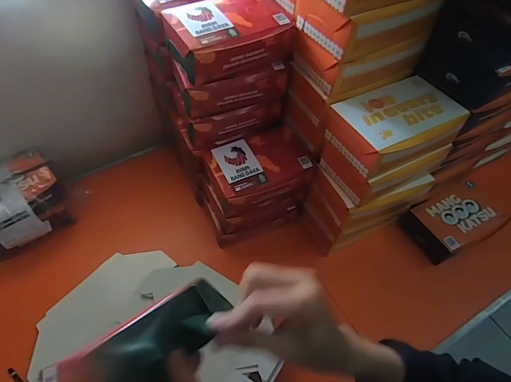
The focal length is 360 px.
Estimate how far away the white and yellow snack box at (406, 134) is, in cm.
54.2
